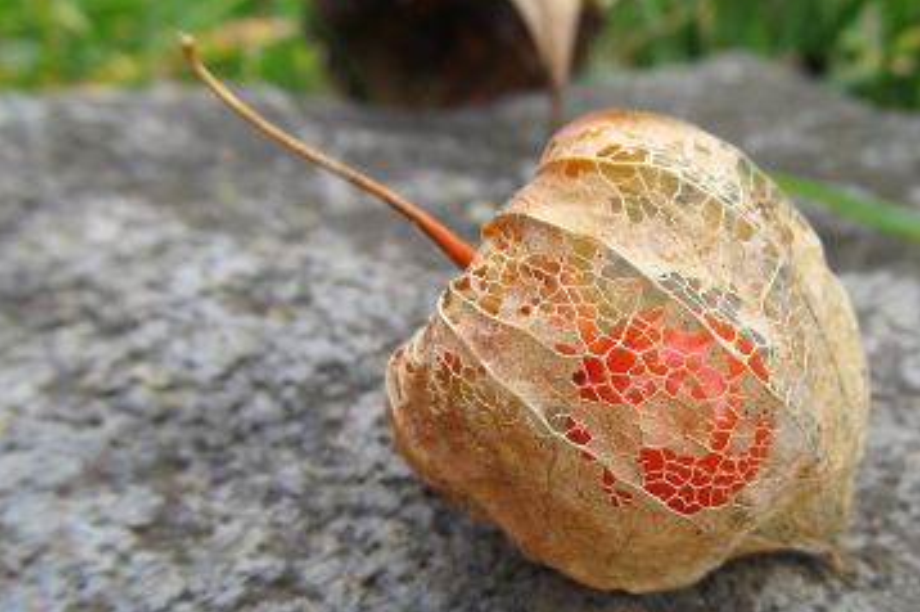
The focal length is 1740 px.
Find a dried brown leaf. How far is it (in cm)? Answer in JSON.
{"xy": [448, 19], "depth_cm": 28.1}
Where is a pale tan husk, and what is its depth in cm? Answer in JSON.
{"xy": [641, 363], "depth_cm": 15.5}
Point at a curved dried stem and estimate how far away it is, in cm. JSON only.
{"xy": [330, 163], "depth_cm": 16.7}
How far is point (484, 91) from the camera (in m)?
0.286
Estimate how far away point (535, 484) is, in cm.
15.9
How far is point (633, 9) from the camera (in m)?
0.331
